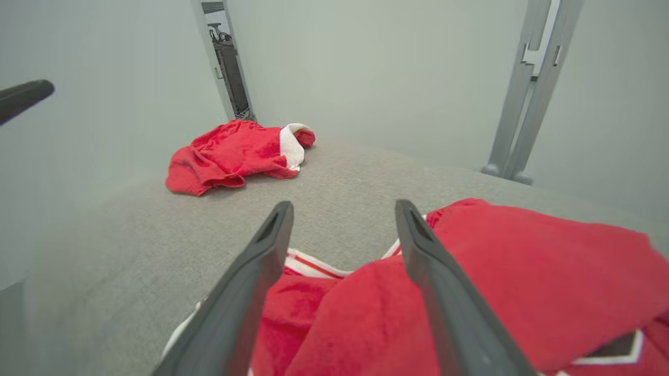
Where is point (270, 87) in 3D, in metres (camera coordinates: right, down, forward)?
(-0.249, -0.390, 1.007)

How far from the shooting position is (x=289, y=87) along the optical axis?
94.0 centimetres

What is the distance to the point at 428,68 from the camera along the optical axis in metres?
0.610

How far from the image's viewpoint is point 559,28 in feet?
1.430

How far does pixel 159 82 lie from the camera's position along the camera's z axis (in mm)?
729

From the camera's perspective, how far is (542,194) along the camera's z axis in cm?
31.8

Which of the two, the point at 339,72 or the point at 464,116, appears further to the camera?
the point at 339,72

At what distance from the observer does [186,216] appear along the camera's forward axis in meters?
0.331

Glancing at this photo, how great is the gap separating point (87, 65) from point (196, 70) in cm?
26.5

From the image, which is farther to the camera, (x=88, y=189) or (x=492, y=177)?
(x=88, y=189)

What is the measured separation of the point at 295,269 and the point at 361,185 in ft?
0.537

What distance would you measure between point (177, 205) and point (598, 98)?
0.722 metres

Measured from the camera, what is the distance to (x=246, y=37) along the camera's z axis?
0.958 metres

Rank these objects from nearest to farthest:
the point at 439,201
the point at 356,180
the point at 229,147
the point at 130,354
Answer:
the point at 130,354
the point at 439,201
the point at 356,180
the point at 229,147

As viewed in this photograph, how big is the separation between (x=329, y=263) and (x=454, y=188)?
193 mm

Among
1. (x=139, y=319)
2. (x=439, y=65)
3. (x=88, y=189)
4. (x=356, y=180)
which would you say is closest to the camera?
(x=139, y=319)

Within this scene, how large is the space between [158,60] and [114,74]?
116 millimetres

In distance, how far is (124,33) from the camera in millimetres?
637

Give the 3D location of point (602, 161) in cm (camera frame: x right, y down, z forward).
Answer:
(51.9, -4.9, 47.7)

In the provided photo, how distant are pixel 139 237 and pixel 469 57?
0.673m

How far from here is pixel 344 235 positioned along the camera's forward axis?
0.886ft

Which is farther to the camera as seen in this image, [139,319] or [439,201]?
[439,201]

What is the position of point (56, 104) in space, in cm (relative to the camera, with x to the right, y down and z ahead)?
(-67.2, -19.9, 58.8)
